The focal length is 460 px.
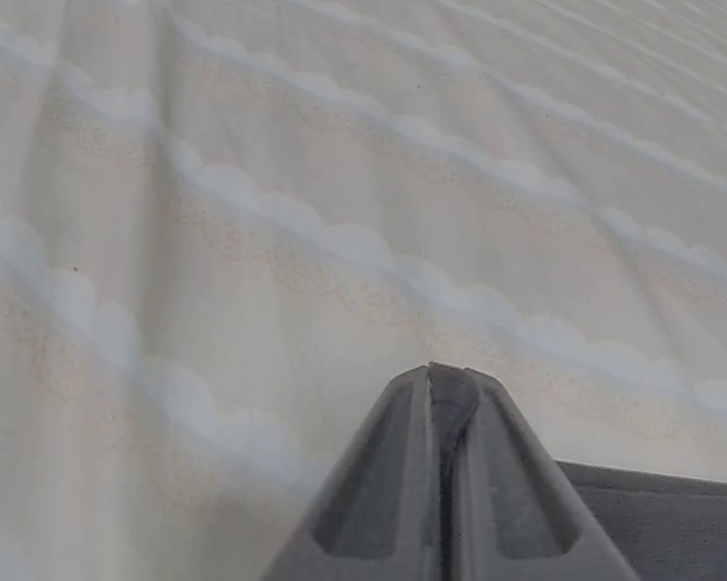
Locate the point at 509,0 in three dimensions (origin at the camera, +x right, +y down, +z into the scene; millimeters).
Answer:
(116, -232, 309)

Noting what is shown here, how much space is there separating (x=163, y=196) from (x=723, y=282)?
26.3 cm

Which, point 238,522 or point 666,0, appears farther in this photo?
point 666,0

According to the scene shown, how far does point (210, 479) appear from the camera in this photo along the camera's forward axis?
0.14m

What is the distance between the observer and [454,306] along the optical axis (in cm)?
17.3

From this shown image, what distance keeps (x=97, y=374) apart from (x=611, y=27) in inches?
17.28

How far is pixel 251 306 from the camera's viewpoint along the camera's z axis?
161 millimetres

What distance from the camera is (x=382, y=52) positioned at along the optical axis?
0.24m

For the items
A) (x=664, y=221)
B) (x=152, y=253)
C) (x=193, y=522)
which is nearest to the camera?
(x=193, y=522)

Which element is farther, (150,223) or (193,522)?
(150,223)

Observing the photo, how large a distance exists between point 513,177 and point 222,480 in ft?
0.57

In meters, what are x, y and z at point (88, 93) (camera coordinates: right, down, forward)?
(-0.133, -0.083, 0.190)

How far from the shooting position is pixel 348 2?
0.876 feet

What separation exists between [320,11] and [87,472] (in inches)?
10.42

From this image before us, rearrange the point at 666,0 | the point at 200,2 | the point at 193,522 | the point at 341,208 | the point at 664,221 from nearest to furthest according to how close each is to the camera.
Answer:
1. the point at 193,522
2. the point at 341,208
3. the point at 664,221
4. the point at 200,2
5. the point at 666,0

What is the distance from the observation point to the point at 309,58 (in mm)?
230

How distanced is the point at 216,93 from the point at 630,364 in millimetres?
220

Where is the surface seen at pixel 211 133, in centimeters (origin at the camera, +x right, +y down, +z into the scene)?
(-6.9, -6.5, 19.3)

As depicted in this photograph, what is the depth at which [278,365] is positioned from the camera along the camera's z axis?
15.4cm

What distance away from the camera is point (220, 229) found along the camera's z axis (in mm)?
173

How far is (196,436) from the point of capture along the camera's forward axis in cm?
13.9

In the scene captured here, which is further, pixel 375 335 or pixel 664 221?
pixel 664 221

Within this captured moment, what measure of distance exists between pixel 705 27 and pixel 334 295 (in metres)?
0.55
